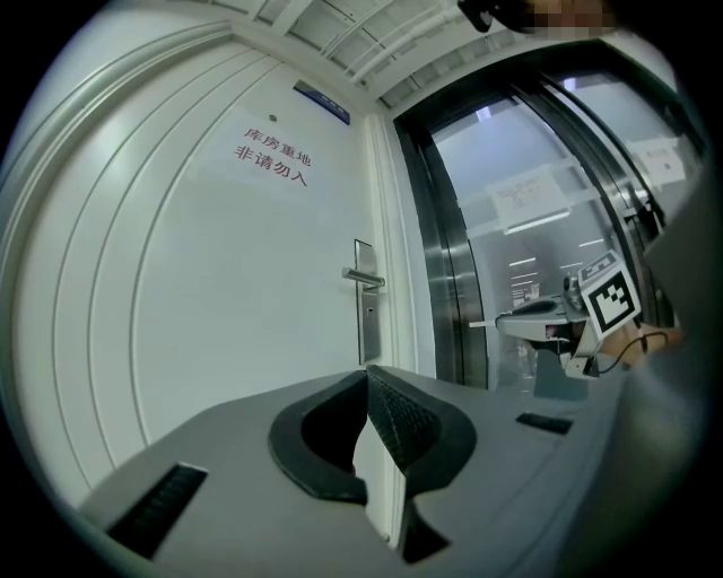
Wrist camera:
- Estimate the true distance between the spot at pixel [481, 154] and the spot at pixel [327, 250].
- 1009 mm
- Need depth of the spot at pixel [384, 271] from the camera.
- 502 mm
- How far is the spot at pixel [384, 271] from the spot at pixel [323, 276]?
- 198 mm
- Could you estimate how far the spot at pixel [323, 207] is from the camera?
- 412 mm
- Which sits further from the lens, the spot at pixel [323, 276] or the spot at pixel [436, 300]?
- The spot at pixel [436, 300]
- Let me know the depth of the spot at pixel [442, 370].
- 607 mm
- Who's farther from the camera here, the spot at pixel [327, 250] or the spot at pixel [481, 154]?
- The spot at pixel [481, 154]
